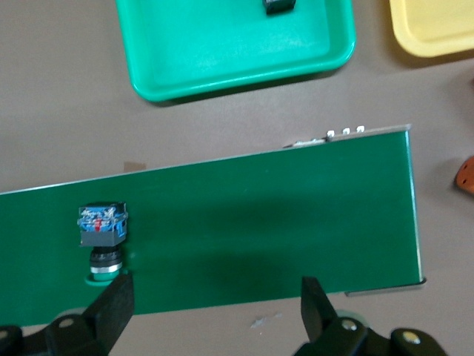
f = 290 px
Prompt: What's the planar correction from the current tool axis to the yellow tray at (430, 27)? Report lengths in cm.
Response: Right: 22.5 centimetres, up: 20.8 centimetres

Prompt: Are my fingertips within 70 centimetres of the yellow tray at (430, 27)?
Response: Yes

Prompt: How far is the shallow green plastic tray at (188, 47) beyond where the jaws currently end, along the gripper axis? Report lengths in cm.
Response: About 20.0 centimetres

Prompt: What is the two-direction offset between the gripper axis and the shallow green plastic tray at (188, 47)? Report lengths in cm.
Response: Left: 4.7 centimetres, up: 19.4 centimetres

